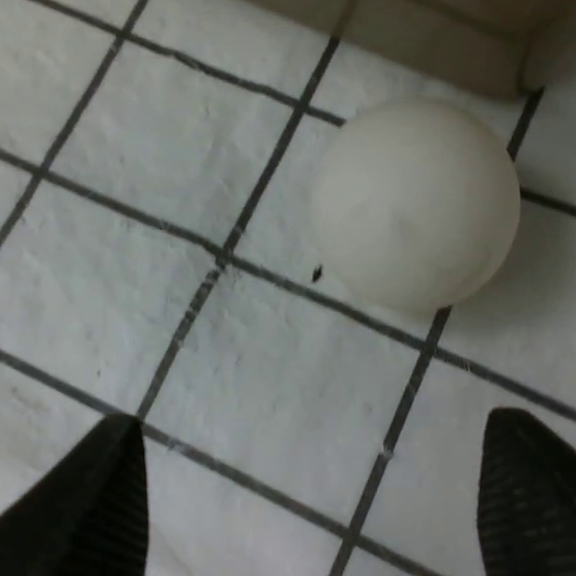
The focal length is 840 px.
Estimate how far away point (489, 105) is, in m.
0.191
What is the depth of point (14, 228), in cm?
18.9
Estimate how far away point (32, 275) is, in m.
0.185
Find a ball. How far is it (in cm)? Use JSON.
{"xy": [415, 203], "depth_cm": 14.7}
